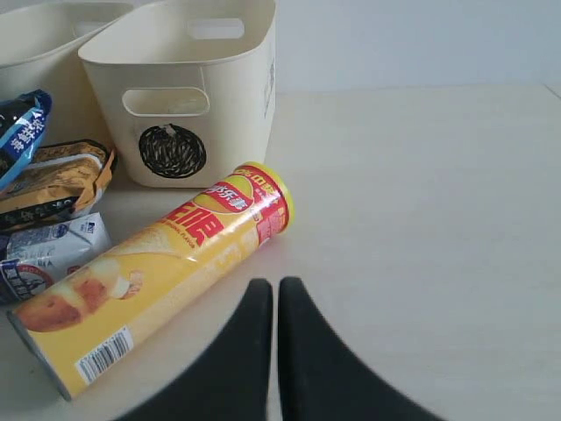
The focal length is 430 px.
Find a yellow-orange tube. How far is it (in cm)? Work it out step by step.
Pixel: (167, 264)
Endpoints: (38, 357), (281, 180)
Size in the image = sqrt((281 - 38)^2 + (357 - 180)^2) = 301 px
Real size: about 20.7 cm
Depth = focal length * real size / size in the image = 430 * 20.7 / 301 = 29.6 cm
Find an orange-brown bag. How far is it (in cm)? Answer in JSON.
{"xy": [53, 180], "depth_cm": 36.3}
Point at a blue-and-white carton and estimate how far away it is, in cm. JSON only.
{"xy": [48, 254], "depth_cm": 32.7}
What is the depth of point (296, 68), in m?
0.642
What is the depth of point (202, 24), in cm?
58.6
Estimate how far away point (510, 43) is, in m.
0.607
